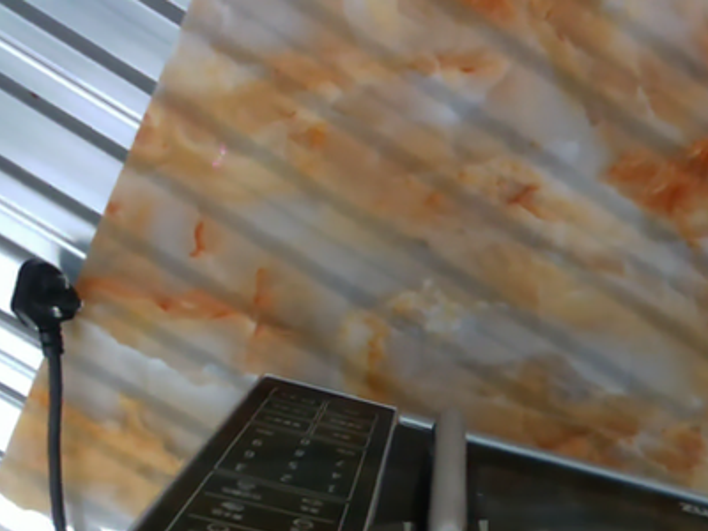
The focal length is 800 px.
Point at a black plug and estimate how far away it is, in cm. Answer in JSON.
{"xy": [46, 301], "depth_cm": 43.5}
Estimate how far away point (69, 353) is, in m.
0.472
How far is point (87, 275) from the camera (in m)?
0.460
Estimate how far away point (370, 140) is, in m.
0.439
